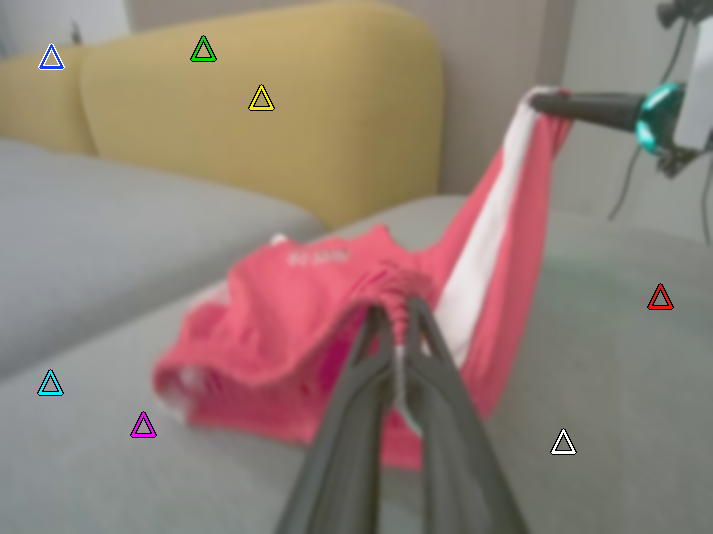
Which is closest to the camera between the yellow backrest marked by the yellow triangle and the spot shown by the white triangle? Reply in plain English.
Comparing how far the yellow backrest marked by the yellow triangle and the spot shown by the white triangle are from the camera, the nearer is the spot shown by the white triangle.

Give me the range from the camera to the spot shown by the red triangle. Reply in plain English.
The image puts the spot shown by the red triangle at a depth of 307 millimetres.

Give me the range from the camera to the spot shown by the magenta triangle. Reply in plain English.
In camera coordinates, the spot shown by the magenta triangle has a depth of 208 millimetres.

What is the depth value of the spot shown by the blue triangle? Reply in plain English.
The camera sees the spot shown by the blue triangle at a depth of 1380 millimetres.

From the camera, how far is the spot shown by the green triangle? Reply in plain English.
From the viewpoint of this photo, the spot shown by the green triangle is 828 millimetres away.

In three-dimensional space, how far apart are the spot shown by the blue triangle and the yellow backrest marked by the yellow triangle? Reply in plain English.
A straight line from the spot shown by the blue triangle to the yellow backrest marked by the yellow triangle would be 1156 millimetres long.

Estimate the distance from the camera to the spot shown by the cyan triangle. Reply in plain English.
The spot shown by the cyan triangle sits 255 millimetres from the camera.

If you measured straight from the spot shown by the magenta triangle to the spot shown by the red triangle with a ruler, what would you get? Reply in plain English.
The spot shown by the red triangle lies at a distance from the spot shown by the magenta triangle of about 408 millimetres.

